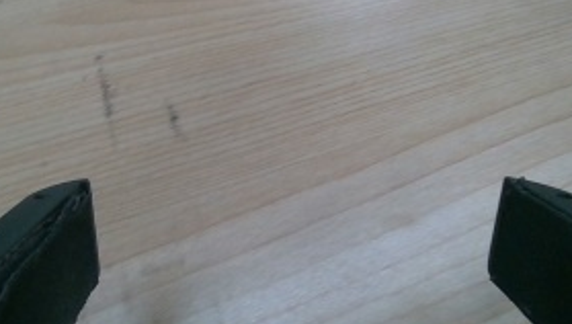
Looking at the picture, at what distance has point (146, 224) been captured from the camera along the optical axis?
129 mm

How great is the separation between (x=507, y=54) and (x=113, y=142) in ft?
0.459

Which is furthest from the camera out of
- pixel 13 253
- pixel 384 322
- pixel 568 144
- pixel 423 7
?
pixel 423 7

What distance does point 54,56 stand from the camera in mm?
159

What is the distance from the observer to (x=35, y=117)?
14.6 centimetres

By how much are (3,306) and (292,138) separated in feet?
0.329

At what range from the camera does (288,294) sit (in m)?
0.120

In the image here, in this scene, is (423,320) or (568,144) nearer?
(423,320)

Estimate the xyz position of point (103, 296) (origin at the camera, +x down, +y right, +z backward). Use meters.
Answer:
(0.037, -0.051, -0.118)

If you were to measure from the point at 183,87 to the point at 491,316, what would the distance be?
0.382 feet

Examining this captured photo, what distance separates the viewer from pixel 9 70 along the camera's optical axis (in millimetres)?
155

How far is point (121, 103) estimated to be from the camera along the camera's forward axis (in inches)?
5.88

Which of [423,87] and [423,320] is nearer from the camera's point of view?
[423,320]

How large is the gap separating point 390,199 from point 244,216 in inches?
1.71

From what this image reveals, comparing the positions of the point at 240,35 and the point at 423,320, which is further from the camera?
the point at 240,35

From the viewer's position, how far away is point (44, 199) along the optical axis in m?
0.076

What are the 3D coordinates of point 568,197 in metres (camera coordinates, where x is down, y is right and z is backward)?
(0.006, 0.050, -0.084)

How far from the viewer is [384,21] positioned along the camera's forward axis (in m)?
0.171

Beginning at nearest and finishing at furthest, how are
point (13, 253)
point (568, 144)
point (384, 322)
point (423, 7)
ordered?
point (13, 253) → point (384, 322) → point (568, 144) → point (423, 7)

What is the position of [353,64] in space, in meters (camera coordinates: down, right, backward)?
(-0.034, 0.023, -0.161)

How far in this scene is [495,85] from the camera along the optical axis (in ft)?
0.518

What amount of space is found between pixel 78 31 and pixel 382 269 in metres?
0.139
